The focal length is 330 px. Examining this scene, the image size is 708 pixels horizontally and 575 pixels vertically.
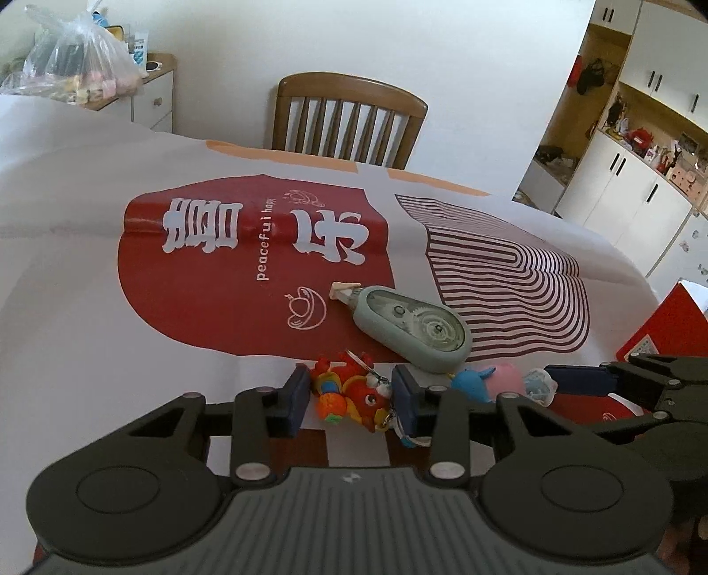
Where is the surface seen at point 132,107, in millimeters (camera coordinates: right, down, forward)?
(-466, -398, 505)

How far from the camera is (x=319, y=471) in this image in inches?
2.39

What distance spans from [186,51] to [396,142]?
71.0cm

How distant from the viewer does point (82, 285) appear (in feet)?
0.56

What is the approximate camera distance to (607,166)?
165.3cm

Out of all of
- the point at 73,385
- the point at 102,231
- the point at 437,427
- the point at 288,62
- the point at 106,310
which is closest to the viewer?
the point at 437,427

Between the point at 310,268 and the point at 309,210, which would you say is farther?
the point at 309,210

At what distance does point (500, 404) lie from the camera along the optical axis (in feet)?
0.28

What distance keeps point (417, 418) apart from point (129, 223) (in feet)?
0.80

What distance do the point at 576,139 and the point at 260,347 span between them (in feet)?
10.31

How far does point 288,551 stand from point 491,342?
21.5cm

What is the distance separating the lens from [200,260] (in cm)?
21.3

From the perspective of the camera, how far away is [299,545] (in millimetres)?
41

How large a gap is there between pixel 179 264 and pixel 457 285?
21.0 centimetres

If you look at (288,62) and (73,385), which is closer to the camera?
(73,385)

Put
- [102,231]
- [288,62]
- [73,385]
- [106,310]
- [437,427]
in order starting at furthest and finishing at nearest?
[288,62] > [102,231] > [106,310] > [73,385] > [437,427]

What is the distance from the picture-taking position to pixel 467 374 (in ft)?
0.57

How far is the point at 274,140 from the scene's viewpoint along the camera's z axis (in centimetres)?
84.9

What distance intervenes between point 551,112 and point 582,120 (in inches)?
75.10

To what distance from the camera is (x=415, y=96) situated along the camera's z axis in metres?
0.85

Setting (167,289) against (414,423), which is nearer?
(414,423)

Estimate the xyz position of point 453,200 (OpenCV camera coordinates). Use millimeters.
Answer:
(125, -116, 380)

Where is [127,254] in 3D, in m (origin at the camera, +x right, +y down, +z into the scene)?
(-0.162, -0.029, 0.199)
